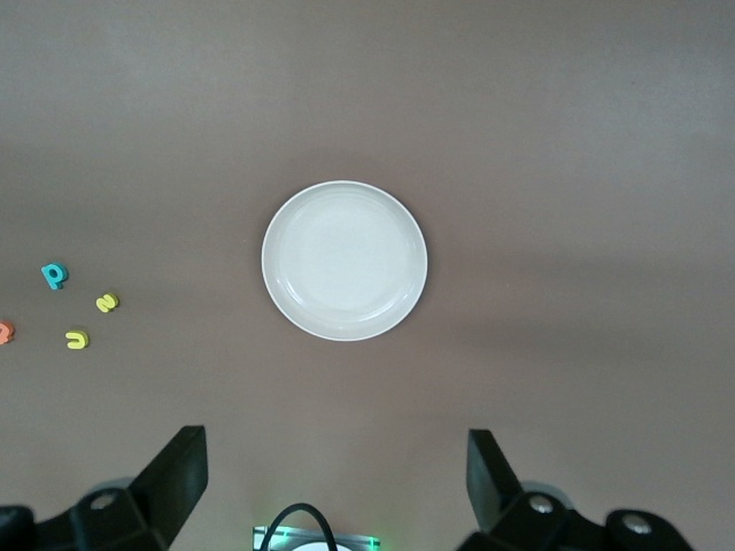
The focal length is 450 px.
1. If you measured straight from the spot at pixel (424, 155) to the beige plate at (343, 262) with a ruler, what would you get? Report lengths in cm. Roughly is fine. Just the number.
16
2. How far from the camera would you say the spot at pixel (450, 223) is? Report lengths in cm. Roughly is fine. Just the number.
54
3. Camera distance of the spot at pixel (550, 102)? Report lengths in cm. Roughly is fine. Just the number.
50
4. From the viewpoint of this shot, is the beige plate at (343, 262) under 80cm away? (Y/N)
Y
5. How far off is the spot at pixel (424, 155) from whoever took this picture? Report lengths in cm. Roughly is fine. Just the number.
52
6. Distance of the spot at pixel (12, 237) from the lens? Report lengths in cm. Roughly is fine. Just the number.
56
